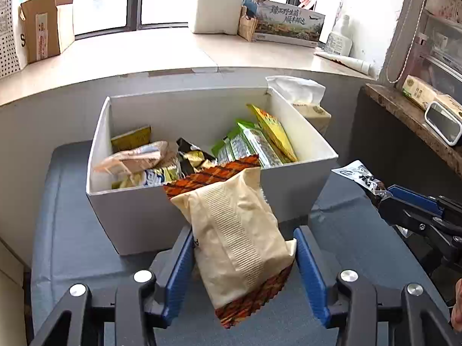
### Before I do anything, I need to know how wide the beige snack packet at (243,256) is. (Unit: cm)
4.4 centimeters

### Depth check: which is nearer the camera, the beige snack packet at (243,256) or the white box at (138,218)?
the beige snack packet

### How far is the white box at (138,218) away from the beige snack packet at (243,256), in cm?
16.0 centimeters

